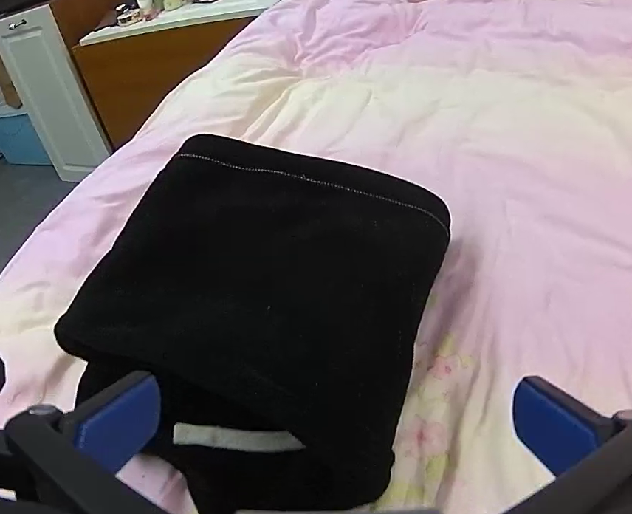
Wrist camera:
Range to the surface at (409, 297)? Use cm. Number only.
37

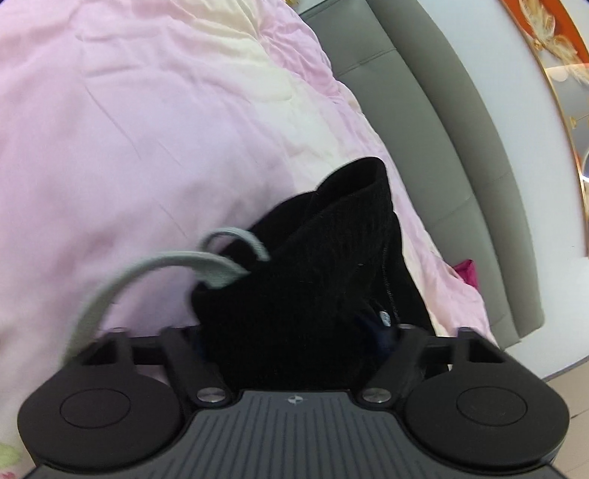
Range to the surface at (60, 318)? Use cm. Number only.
8

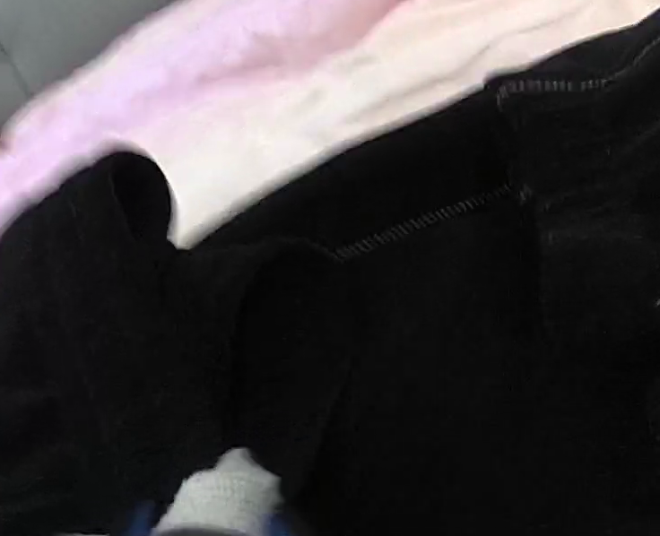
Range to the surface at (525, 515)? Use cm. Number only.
16

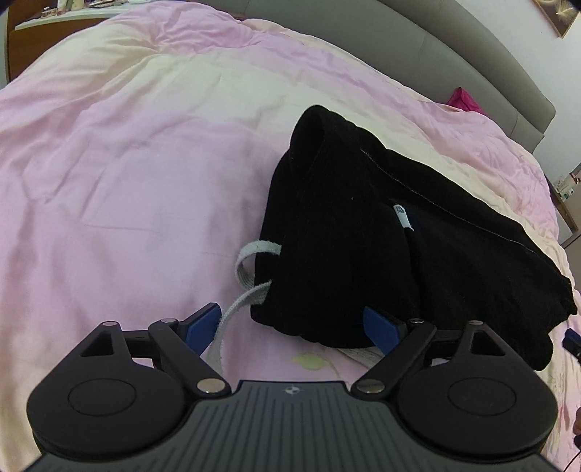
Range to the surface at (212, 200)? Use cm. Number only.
20

